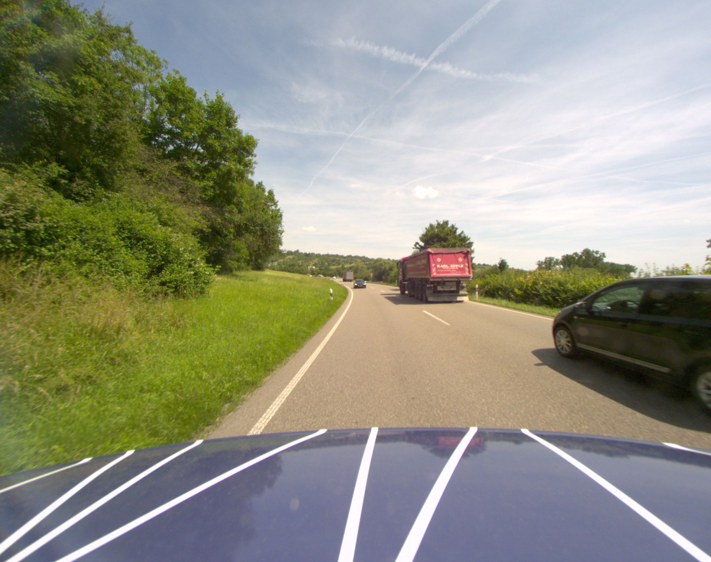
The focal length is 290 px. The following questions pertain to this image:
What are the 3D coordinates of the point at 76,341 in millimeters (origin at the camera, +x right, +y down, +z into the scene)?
(-4448, 975, 5056)

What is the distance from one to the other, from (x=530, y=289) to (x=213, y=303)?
15.5 metres

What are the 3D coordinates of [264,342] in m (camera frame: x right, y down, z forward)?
(-2.14, 1.48, 7.23)

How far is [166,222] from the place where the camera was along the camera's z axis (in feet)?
37.1

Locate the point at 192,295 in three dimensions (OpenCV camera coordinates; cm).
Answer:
(-570, 52, 1086)

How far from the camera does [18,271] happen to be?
5.59m

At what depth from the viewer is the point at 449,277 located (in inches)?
559

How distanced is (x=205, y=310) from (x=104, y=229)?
3.31 metres

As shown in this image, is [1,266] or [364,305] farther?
[364,305]

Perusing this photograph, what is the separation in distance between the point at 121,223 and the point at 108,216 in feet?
7.03

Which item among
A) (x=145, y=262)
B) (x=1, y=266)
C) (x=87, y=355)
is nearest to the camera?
(x=87, y=355)

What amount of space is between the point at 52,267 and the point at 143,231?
325 cm

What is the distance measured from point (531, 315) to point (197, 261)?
13.2 m

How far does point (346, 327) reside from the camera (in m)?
10.1

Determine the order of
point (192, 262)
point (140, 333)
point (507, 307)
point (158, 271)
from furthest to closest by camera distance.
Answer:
point (507, 307)
point (192, 262)
point (158, 271)
point (140, 333)

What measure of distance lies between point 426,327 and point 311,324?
3.80m

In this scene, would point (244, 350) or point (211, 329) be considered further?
point (211, 329)

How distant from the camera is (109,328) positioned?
16.0 ft

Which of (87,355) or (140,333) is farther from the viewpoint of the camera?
(140,333)

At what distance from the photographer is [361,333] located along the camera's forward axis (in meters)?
8.99

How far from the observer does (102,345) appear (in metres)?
5.21

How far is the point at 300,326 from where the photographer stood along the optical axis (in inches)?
373

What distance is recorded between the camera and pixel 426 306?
1609cm
